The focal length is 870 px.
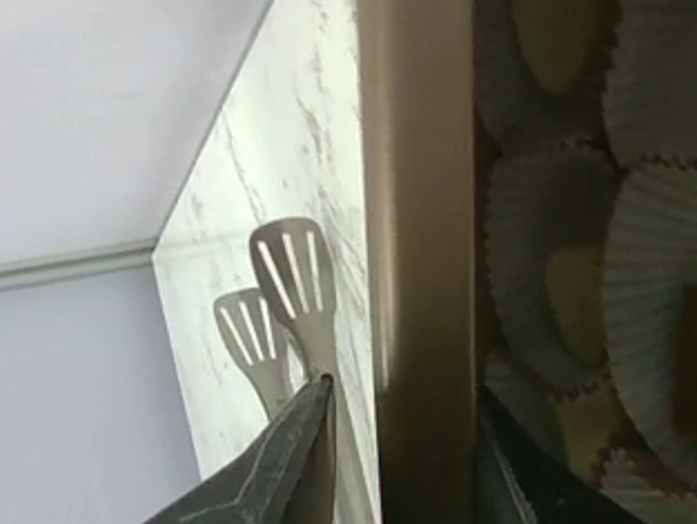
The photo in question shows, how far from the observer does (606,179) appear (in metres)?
0.224

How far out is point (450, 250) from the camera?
0.109m

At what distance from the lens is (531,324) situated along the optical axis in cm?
26.6

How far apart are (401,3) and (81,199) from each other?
0.810 meters

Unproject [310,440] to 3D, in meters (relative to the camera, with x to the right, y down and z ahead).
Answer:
(-0.005, 0.024, 0.115)

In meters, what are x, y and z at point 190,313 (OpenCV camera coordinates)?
(-0.163, 0.054, 0.920)

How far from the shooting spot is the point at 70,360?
1101 mm

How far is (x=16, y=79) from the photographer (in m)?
0.579

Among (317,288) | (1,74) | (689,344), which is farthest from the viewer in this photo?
(1,74)

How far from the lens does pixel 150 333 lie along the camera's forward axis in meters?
1.139

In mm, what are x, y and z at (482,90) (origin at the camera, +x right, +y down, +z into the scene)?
(40, -51, 258)

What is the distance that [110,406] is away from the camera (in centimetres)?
110.4

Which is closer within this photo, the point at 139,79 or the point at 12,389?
the point at 139,79

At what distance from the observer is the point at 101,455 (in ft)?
3.569

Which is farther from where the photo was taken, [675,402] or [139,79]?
[139,79]

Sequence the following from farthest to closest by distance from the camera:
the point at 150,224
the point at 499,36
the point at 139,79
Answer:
the point at 150,224
the point at 139,79
the point at 499,36

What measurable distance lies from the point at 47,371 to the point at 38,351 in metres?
0.027

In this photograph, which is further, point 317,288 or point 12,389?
point 12,389

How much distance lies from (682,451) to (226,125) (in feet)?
1.621

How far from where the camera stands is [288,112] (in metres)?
0.514

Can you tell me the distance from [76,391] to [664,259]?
0.992m

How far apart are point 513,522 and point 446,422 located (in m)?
0.027

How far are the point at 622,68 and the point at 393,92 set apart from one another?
12.5cm
